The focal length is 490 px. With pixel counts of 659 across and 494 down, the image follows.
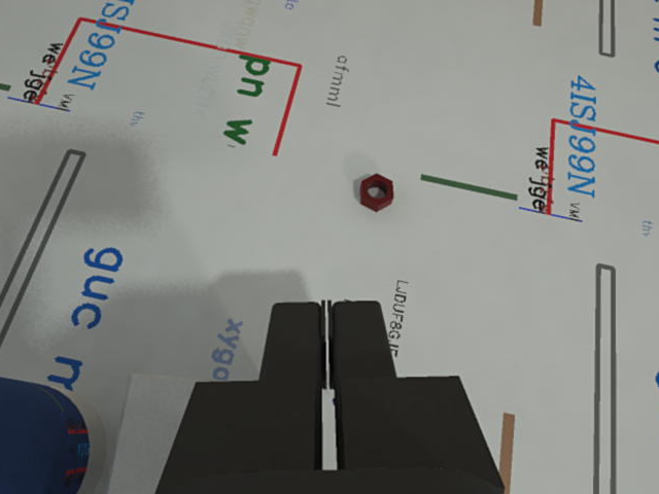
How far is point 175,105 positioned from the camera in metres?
0.214

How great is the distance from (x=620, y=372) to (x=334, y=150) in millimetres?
143

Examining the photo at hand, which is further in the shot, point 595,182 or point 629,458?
point 595,182

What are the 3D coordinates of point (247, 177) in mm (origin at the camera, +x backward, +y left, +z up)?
(-204, 34, 29)

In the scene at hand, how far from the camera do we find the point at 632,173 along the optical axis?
217 mm

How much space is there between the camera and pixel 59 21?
226 mm

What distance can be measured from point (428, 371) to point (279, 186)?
94 mm

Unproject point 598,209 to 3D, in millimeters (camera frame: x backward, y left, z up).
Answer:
(-210, -115, 16)

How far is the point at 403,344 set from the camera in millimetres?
184

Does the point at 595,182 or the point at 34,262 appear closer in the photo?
the point at 34,262

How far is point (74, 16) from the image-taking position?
0.228 m

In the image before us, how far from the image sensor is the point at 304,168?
8.17 inches

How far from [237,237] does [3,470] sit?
0.108m

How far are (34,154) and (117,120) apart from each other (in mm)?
36

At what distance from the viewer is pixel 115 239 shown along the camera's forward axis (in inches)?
7.54

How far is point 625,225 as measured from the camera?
0.681 ft

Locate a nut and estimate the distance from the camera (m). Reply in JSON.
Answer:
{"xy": [380, 184], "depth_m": 0.203}
